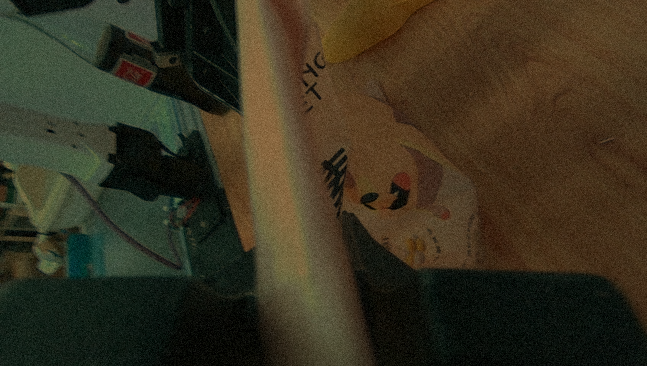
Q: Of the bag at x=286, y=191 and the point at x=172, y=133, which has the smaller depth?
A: the bag at x=286, y=191
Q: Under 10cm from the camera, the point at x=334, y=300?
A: yes
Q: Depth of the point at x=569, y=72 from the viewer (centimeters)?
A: 24.4cm
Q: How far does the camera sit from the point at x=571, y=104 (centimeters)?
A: 23.9cm
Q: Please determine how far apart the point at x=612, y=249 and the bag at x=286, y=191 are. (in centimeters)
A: 24.2cm
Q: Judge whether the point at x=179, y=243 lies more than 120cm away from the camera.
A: no
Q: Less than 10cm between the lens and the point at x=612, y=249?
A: no
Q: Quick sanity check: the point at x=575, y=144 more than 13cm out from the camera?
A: yes
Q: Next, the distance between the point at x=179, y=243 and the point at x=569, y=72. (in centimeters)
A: 55.5cm
